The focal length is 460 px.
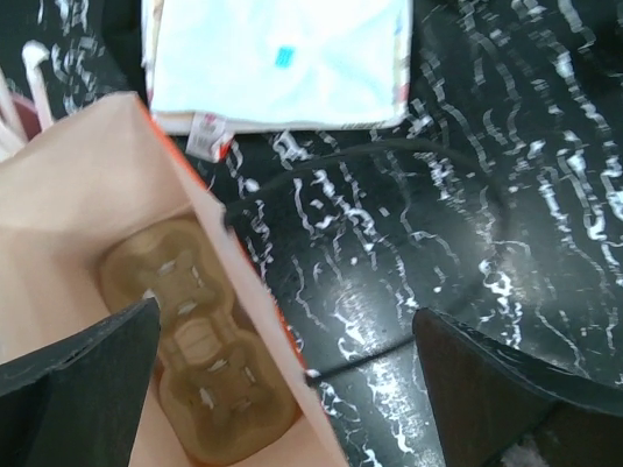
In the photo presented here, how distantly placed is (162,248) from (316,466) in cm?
22.7

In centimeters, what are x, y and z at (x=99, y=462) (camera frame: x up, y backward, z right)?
(-5.2, -9.7, -4.8)

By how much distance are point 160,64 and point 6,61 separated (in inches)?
6.41

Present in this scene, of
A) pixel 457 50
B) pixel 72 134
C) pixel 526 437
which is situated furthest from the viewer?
pixel 457 50

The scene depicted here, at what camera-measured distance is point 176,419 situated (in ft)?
1.237

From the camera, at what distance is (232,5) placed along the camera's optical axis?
439mm

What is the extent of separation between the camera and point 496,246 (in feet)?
1.571

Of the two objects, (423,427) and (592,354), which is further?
(592,354)

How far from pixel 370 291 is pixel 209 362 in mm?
171

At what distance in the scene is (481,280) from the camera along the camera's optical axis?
0.472 m

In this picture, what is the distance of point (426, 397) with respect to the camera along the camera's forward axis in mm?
447

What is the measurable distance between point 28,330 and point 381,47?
1.244 ft

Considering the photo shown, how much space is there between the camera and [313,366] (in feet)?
1.440

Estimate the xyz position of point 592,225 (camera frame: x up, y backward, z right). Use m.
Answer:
(0.008, -0.496, 0.301)

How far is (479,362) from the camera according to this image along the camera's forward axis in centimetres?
10.0

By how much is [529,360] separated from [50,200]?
0.243 m

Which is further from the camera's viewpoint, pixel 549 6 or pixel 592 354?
pixel 549 6

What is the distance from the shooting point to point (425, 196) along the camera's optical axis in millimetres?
477

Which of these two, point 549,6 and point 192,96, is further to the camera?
point 549,6

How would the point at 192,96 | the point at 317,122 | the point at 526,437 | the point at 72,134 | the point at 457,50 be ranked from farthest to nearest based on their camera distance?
the point at 457,50 → the point at 317,122 → the point at 192,96 → the point at 72,134 → the point at 526,437

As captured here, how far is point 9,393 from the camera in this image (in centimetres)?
6.9

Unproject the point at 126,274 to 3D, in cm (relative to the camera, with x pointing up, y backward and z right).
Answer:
(-3.6, -39.2, -16.3)

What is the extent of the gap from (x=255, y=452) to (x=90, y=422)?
32.1cm
